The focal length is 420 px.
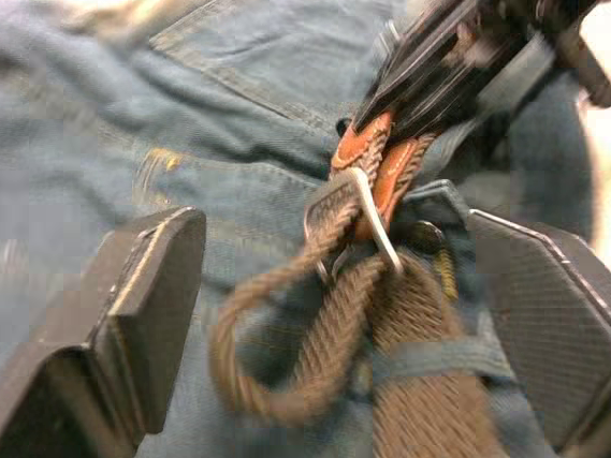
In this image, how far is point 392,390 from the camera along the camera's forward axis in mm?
145

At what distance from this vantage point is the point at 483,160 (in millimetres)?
216

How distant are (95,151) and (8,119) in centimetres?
5.9

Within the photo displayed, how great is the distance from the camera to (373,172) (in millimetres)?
181

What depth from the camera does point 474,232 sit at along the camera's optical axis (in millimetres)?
109

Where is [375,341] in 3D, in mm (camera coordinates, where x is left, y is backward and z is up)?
(-25, -157, -41)

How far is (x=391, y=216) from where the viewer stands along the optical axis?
6.87 inches

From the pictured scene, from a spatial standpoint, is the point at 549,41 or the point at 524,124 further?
the point at 524,124

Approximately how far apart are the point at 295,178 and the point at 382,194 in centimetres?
5.0

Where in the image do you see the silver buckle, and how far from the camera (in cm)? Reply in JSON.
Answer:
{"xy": [354, 215], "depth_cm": 16.5}

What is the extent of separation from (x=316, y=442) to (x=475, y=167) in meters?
0.149

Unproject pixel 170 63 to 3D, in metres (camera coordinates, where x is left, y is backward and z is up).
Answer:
(0.088, -0.270, 0.107)

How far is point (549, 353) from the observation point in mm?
76

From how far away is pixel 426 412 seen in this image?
13.5cm

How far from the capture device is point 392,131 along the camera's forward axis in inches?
7.56

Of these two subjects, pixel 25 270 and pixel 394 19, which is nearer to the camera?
pixel 25 270

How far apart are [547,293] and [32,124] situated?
26.3 centimetres
